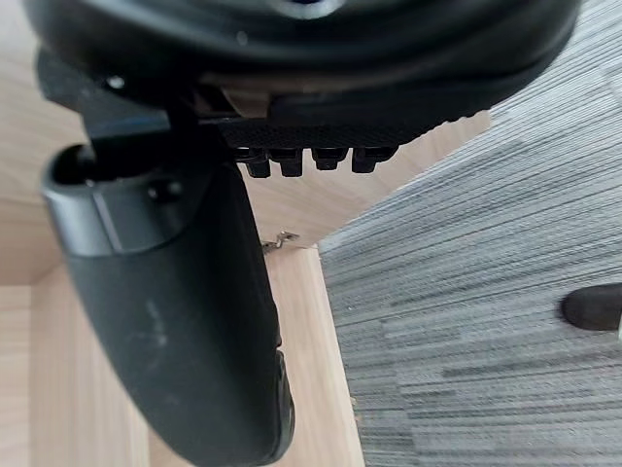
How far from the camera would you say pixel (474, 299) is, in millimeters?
554 millimeters

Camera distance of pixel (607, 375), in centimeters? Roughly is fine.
44 centimeters

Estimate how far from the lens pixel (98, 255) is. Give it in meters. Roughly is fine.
0.05 meters

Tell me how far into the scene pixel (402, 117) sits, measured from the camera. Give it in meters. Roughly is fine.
0.07 meters

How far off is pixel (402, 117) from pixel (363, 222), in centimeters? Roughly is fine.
65 centimeters

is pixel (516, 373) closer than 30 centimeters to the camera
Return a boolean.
false

